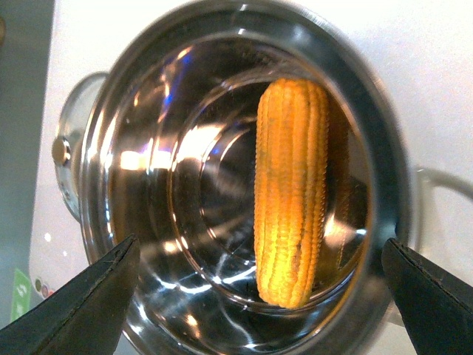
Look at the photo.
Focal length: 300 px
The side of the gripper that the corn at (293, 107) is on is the right.
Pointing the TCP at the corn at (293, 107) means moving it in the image up.
